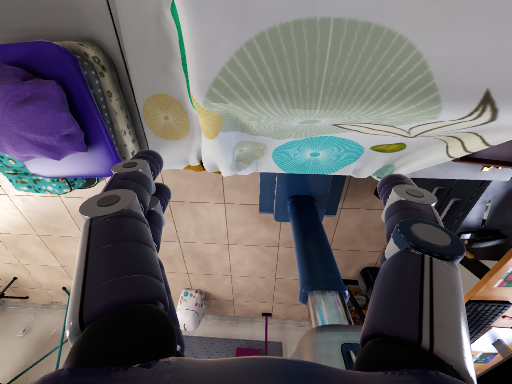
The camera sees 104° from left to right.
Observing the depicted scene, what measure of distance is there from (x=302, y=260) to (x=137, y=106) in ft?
2.511

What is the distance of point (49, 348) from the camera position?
223.5cm

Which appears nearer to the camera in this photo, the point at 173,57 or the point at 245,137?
the point at 245,137

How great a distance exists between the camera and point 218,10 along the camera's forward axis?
0.575ft

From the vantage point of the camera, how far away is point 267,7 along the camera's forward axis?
0.570 feet

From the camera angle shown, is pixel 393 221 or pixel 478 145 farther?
pixel 478 145

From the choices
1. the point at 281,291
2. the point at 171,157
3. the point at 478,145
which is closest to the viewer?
the point at 478,145

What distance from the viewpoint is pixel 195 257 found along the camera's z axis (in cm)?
198.4

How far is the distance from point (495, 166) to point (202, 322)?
287.3cm

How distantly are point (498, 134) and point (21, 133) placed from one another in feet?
2.560

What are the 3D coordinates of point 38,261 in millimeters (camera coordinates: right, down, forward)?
(-2335, 746, 2160)

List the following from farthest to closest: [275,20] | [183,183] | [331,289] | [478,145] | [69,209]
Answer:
[69,209] > [183,183] > [331,289] > [478,145] > [275,20]

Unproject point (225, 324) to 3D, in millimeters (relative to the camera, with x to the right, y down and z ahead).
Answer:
(-373, 1620, 2459)

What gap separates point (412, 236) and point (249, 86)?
19.2 cm

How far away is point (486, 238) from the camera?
0.774 meters

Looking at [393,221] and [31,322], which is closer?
[393,221]

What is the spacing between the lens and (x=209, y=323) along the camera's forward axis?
8.095 feet

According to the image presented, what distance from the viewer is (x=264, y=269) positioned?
202.1cm

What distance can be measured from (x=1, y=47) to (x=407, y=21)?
2.125 feet

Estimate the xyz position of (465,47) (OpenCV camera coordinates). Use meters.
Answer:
(0.189, -0.130, 0.181)

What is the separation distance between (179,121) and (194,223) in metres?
1.334

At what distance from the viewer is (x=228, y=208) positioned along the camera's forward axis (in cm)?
164.1

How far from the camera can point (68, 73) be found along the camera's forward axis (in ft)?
1.279
